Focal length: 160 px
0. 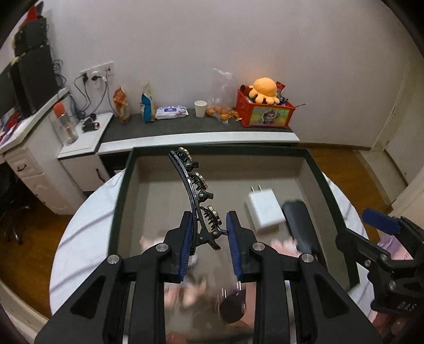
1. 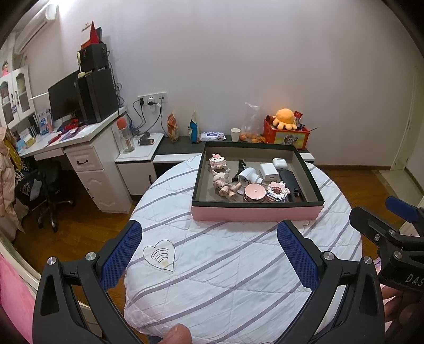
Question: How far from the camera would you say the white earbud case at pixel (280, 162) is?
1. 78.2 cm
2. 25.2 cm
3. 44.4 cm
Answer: 3

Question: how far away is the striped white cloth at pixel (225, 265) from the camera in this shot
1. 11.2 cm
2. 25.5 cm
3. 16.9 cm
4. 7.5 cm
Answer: 2

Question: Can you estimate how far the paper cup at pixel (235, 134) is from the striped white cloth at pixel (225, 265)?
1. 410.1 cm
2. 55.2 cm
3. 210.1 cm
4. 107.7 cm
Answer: 4

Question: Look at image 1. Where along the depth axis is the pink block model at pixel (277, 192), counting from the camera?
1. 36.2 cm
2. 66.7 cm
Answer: 1

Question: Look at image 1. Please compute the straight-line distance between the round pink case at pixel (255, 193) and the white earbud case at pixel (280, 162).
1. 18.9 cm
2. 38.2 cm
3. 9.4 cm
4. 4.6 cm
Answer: 1

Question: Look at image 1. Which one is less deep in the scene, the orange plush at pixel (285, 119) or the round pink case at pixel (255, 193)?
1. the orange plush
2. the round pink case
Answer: 2

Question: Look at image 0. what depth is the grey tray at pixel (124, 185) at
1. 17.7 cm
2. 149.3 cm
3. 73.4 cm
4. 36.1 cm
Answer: 1

